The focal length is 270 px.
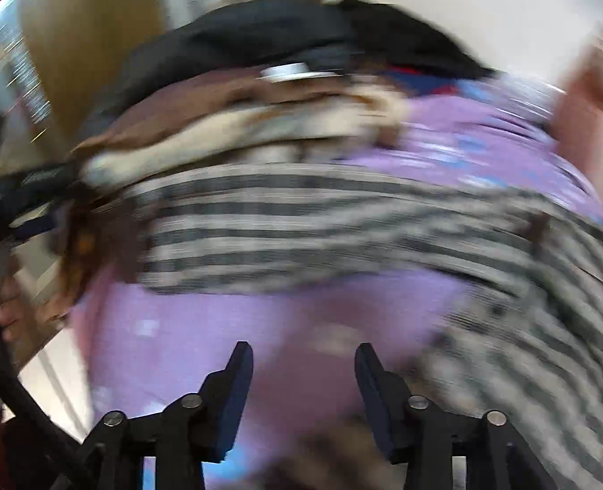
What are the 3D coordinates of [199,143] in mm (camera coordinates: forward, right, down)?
(241, -98, -101)

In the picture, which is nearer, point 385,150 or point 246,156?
point 246,156

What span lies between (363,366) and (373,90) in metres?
0.423

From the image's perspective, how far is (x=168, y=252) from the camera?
0.248 meters

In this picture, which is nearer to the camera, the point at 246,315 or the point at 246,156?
the point at 246,315

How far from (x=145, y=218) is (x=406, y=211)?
0.259m

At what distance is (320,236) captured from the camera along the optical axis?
253 mm

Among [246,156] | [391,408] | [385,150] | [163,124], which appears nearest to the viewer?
[391,408]

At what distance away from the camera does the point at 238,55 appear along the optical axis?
0.858 feet

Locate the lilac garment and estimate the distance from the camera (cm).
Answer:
(228, 323), 20.7 cm

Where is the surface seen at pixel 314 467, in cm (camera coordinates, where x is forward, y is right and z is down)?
(12.5, 0.8, 13.3)

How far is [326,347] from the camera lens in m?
0.183

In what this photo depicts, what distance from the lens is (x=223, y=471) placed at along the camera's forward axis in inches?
4.96

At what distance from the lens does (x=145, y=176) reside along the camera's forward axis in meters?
0.247

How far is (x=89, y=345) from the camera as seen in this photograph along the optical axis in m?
0.209

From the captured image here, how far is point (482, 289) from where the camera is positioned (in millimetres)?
195

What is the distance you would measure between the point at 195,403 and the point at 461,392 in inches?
6.66

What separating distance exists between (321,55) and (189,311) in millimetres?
344
